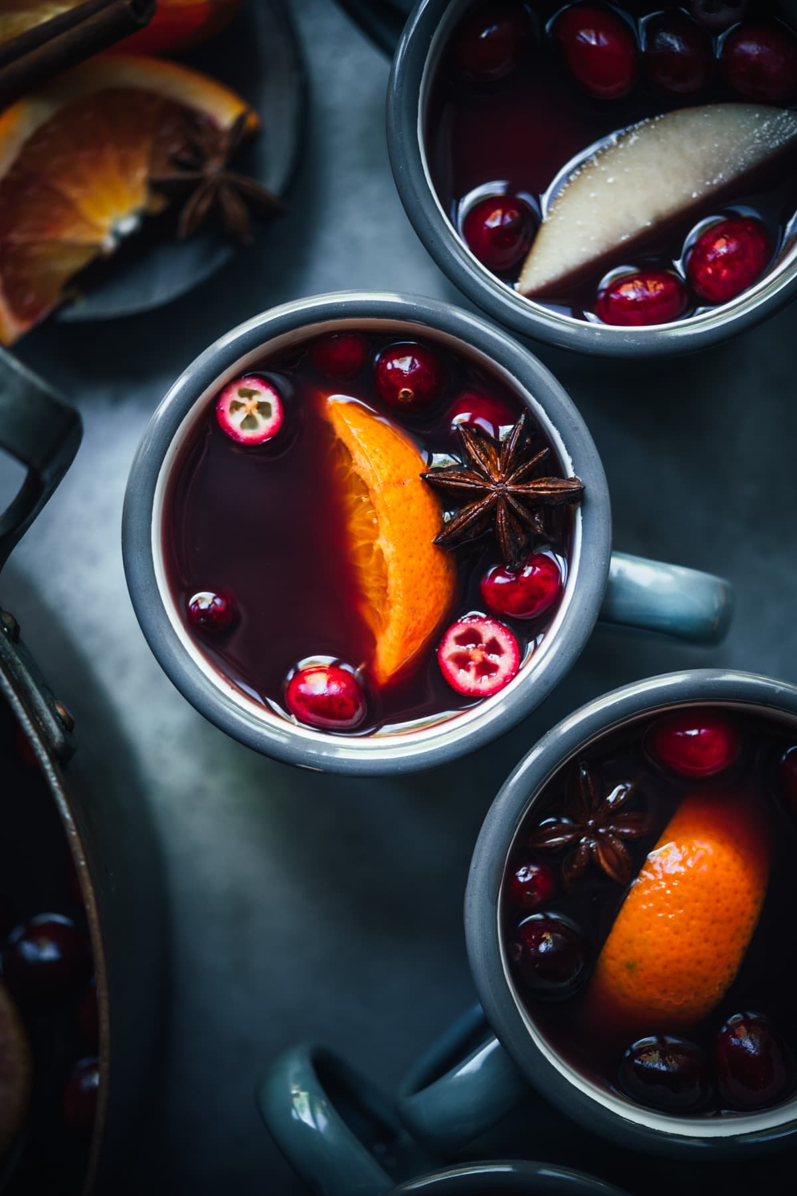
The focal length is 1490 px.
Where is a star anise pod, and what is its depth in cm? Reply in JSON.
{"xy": [499, 490], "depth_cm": 27.5}
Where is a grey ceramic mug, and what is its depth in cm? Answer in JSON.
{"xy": [586, 571], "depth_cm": 26.7}
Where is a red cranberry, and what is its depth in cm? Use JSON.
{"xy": [642, 299], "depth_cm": 28.6}
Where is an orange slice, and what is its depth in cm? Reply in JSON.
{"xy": [390, 535], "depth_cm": 27.6}
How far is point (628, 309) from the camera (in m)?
0.29
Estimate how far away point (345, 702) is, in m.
0.28
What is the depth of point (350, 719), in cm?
28.2
